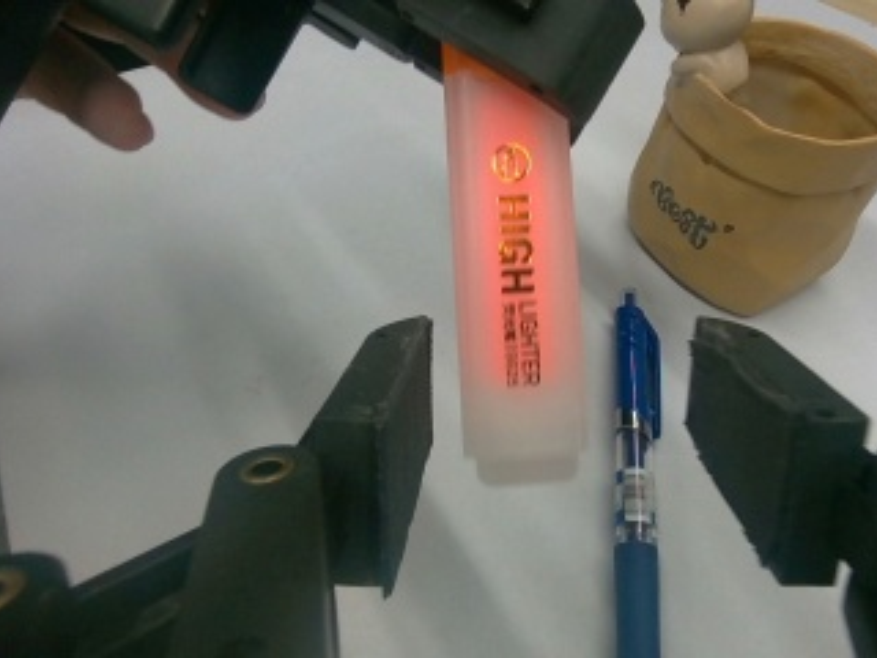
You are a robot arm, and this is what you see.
**How far would I have to move to get from the highlighter at (508,135) to the blue pen at (637,338) in a straight line, in cm? No need to be exact.**
11

**What's the actual width across the tan pouch, in cm? No need to be exact.**
7

**So how far away from us is the blue pen in this picture, in cm? No need to be exact.**
20

**Does the tan pouch or the highlighter sit farther from the camera?**
tan pouch

